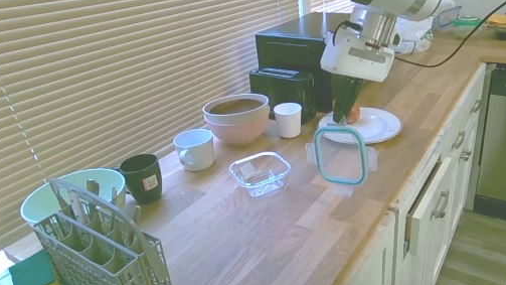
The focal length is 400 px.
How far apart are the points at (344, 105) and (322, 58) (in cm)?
12.0
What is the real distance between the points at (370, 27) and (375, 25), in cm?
1.0
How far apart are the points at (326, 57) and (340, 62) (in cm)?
2.7
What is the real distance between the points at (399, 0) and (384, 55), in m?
0.198
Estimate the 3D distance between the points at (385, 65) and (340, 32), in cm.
17.2
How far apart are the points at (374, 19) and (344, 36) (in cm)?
7.2
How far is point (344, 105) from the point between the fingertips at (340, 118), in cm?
3.6
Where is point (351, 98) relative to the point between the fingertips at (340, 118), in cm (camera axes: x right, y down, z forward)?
2.1, -4.0, -2.0
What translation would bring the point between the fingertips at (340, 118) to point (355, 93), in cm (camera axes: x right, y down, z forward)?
2.9, -5.1, -1.7
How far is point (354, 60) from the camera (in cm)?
75.2
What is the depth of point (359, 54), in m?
0.760
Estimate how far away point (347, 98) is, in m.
0.798
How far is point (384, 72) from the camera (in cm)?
84.8
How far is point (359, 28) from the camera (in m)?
0.742
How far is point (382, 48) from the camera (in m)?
0.797
